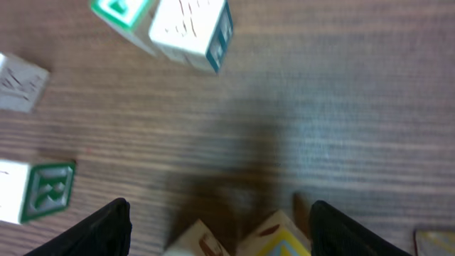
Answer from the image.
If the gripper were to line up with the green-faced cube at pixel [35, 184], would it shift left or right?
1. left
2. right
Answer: 1.
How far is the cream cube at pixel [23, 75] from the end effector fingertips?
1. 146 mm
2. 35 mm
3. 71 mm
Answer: 1.
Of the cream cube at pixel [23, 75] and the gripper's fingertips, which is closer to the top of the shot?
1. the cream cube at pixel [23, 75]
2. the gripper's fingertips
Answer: 1.
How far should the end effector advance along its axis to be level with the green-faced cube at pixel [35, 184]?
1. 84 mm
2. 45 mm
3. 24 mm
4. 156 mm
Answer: 3.
